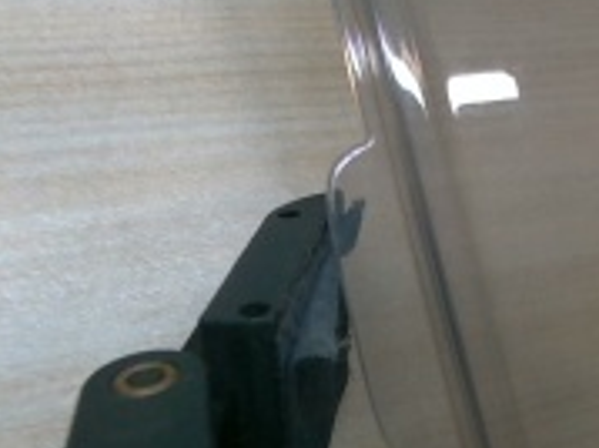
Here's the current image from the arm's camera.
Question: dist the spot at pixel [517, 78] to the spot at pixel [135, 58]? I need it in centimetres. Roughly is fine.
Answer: Approximately 7 centimetres

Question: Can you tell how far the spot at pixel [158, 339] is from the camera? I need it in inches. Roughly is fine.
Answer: Approximately 4 inches

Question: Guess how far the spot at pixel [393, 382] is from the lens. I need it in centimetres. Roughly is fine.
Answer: Approximately 10 centimetres

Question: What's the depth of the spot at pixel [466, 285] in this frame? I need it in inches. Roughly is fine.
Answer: Approximately 4 inches

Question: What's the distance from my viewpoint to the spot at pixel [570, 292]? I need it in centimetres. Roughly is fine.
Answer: Approximately 12 centimetres

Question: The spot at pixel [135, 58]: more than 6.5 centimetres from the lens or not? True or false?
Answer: True

